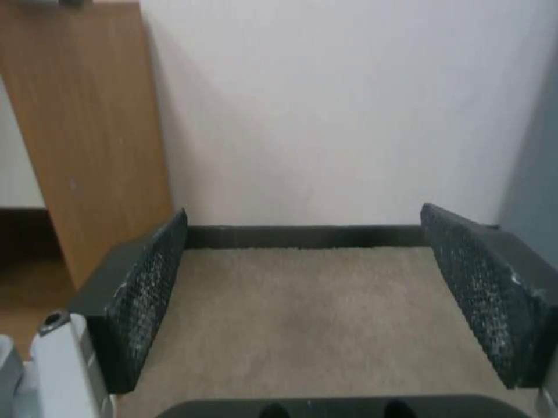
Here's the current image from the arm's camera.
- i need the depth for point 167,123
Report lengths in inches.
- 25.0 inches
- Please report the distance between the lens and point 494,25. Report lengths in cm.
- 58.3 centimeters
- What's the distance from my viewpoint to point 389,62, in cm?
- 60.3 centimeters
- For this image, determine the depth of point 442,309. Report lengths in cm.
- 64.6 centimeters
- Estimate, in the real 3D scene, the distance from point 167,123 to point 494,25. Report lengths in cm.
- 72.0 centimeters
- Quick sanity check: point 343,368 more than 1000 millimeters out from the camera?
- no
